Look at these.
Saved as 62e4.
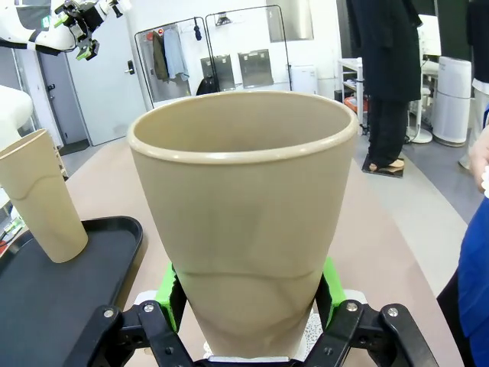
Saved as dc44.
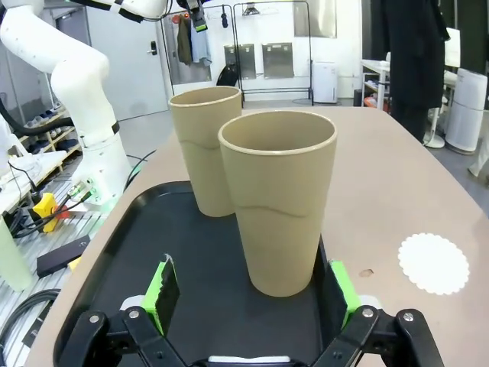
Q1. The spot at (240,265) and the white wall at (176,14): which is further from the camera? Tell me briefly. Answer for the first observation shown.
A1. The white wall at (176,14) is deeper.

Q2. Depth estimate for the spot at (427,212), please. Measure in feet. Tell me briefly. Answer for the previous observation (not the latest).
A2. About 5.0 feet.

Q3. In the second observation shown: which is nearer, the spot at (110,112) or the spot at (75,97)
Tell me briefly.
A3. The nearer one is the spot at (75,97).

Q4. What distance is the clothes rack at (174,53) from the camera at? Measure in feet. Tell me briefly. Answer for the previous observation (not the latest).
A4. It's about 10.8 feet away.

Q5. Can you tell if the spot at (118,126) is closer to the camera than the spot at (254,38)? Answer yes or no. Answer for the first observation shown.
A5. no

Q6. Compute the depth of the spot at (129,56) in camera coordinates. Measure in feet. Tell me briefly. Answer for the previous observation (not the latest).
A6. Depth: 11.0 feet.

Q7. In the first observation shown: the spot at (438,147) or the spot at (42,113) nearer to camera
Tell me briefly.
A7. Looks like the spot at (438,147).

